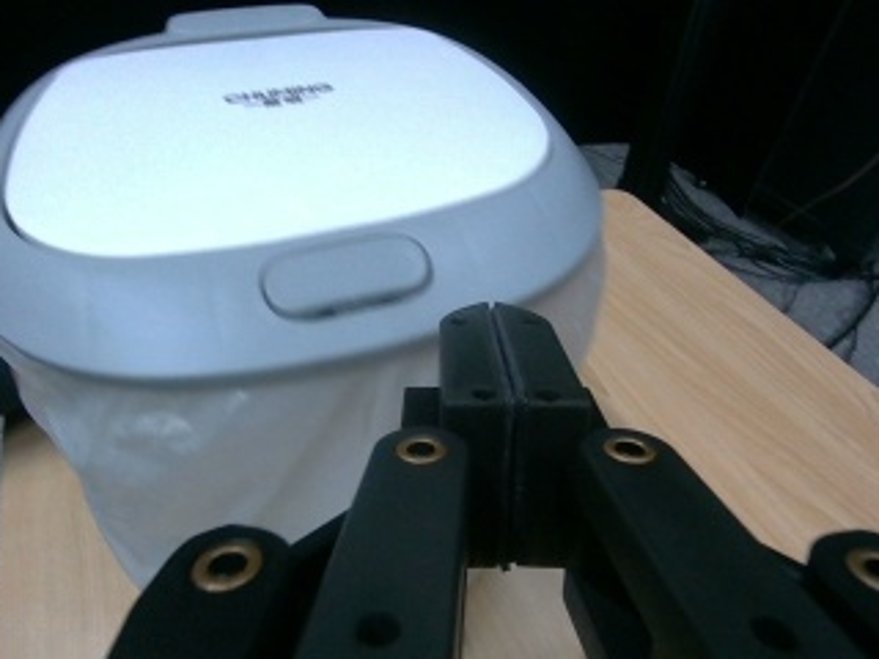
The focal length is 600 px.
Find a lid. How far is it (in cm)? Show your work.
Position in the image: (201, 146)
Endpoints: (9, 169), (530, 108)
Span in pixels = sqrt((530 - 9)^2 + (169 - 108)^2) = 525 px
Actual span: about 16.3 cm
Depth = focal length * actual span / span in pixels = 600 * 16.3 / 525 = 18.6 cm
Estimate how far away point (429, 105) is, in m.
0.201
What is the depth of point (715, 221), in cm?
156.7
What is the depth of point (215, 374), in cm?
13.1
